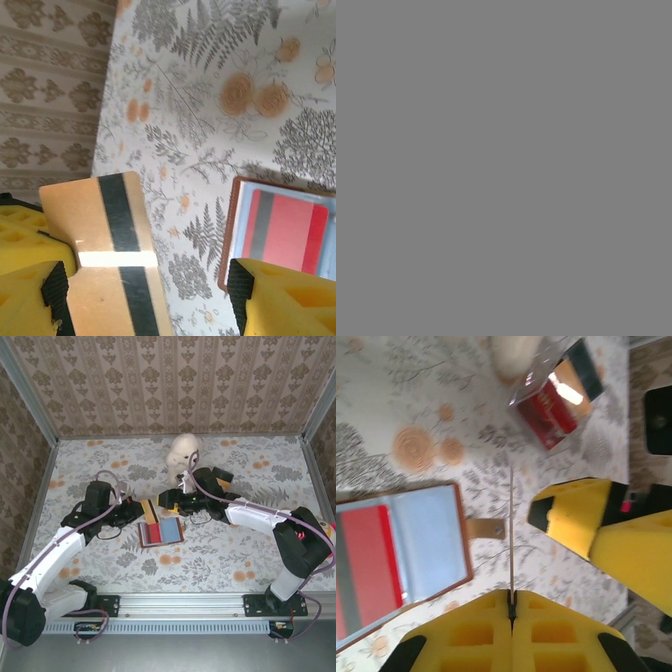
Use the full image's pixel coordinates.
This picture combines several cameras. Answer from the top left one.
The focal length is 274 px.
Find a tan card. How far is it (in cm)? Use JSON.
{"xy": [108, 259], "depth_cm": 12.2}
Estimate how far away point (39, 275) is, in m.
0.078
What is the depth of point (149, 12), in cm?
40.9
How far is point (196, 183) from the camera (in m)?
0.302
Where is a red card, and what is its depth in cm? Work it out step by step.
Pixel: (286, 234)
Endpoints: (248, 223), (323, 240)
Span in pixels = sqrt((323 - 248)^2 + (240 - 223)^2) = 77 px
Physical span: about 5.3 cm
Distance from the camera = focal length * physical span / span in pixels = 274 * 5.3 / 77 = 18.9 cm
